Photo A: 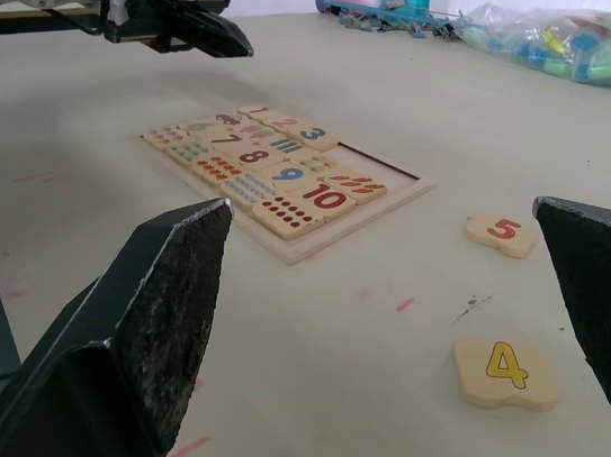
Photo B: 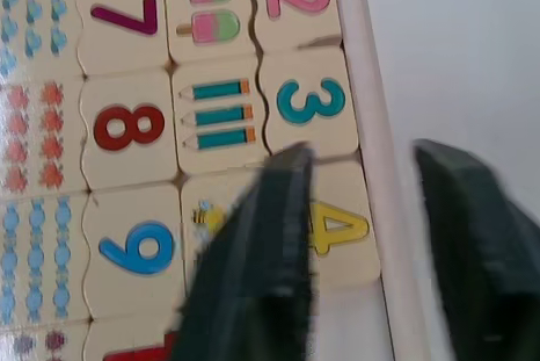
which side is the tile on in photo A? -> Right
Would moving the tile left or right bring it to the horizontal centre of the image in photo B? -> Right
